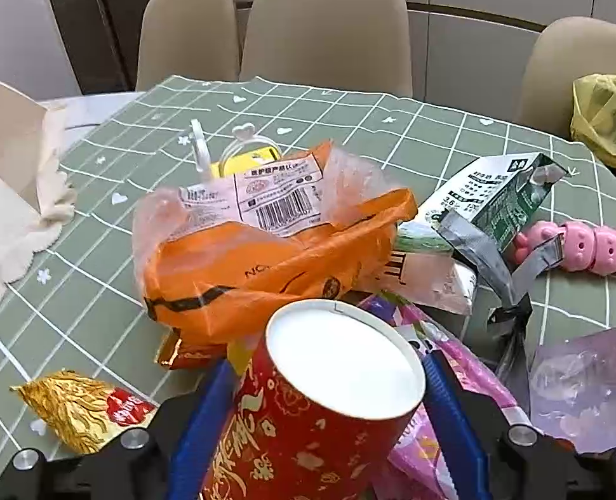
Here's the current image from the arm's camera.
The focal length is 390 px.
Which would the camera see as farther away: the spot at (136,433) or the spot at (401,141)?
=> The spot at (401,141).
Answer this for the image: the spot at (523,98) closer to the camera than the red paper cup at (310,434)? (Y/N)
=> N.
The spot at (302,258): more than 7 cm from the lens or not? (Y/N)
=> Y.
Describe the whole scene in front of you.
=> You are looking at a table covered with a green cloth that has a white grid pattern, with a red paper cup between your gripper's fingers. Crumpled orange packaging and several other colourful wrappers are scattered around it. Beige chairs stand along the far side of the table.
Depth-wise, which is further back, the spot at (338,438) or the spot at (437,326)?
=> The spot at (437,326).
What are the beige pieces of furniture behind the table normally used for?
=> Sitting on
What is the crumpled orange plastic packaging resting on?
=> The table with the green checked cloth
